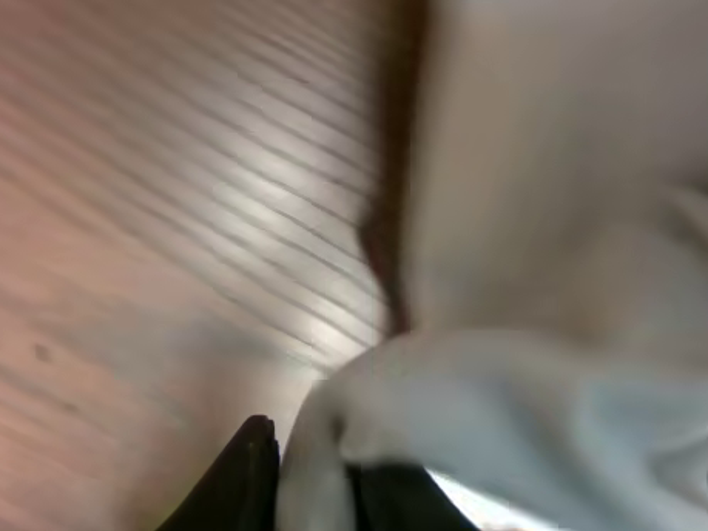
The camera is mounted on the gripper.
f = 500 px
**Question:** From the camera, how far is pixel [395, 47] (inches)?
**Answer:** about 4.1 in

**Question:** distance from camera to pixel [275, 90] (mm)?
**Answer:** about 110 mm

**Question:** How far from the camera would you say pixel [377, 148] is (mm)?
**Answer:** about 114 mm

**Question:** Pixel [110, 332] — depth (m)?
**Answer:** about 0.149 m

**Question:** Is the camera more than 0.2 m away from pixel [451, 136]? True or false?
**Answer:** false

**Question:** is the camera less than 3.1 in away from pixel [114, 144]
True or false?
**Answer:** false

